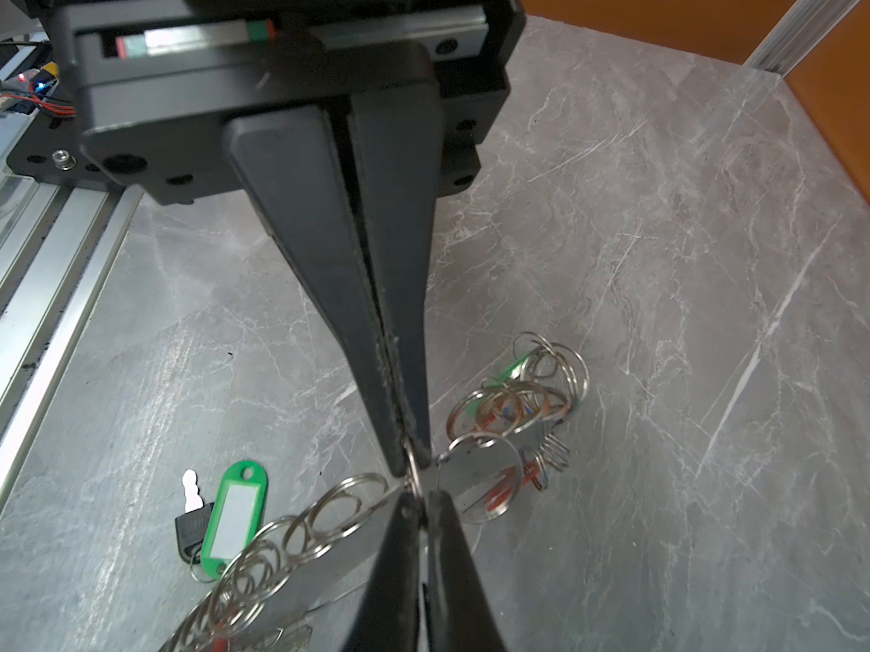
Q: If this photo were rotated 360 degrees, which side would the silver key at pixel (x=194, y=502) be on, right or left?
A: left
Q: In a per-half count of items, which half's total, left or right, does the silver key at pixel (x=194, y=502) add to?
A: left
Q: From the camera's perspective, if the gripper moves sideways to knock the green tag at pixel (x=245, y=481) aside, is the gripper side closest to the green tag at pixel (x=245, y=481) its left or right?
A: left
